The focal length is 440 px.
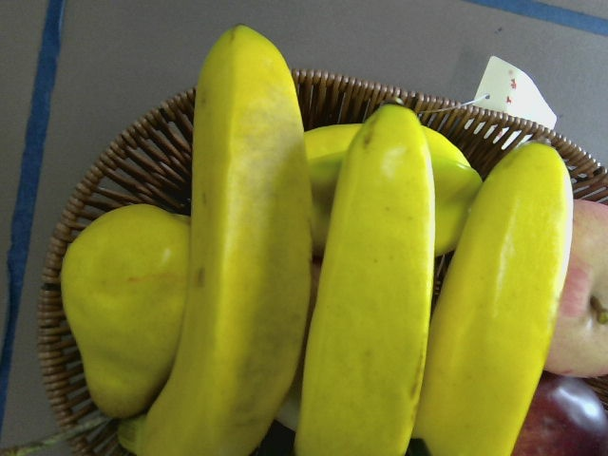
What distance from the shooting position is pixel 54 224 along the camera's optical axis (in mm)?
228

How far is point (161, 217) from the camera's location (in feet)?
0.55

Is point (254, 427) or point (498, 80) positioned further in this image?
point (498, 80)

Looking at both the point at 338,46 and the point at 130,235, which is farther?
the point at 338,46

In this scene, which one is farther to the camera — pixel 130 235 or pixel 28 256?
pixel 28 256

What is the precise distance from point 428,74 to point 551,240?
13.6 centimetres

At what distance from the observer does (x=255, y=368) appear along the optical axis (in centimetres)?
14.2

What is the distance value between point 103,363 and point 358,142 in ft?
0.42

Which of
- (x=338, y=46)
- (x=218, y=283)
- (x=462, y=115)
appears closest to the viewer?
(x=218, y=283)

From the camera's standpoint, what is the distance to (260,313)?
0.14 m

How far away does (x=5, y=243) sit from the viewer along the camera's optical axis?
0.23 m

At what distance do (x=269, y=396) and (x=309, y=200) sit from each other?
0.223 ft

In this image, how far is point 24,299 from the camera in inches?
8.95

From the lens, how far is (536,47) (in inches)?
10.43

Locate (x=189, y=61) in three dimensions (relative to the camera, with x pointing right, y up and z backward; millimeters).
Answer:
(-62, 89, -236)

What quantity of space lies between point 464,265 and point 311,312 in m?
0.06

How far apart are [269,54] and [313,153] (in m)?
0.04

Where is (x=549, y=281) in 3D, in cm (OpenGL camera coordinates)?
(8.6, -1.9, -15.4)

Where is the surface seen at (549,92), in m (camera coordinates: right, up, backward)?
(0.149, 0.082, -0.267)

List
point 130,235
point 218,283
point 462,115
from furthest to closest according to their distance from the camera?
point 462,115, point 130,235, point 218,283

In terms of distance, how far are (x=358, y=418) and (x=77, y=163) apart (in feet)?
0.62

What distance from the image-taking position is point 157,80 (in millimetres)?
234

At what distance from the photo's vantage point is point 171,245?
16.0 cm
